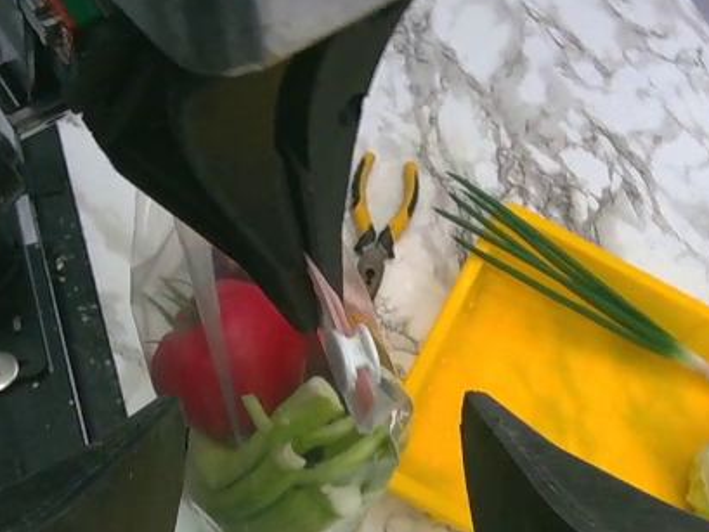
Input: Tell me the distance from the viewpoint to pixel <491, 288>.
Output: About 0.571m from the camera.
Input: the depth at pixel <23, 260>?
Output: About 0.514m.
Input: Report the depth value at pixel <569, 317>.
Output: Pixel <569, 317> sits about 0.570m away.
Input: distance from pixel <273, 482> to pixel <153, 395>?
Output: Just about 0.266m.
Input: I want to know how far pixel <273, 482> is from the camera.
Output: That's 0.245m.
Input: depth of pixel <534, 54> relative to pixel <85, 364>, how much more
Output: Just about 0.231m.
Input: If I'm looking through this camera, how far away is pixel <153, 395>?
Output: It's about 0.484m away.
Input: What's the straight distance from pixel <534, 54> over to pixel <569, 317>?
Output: 0.302m or so.
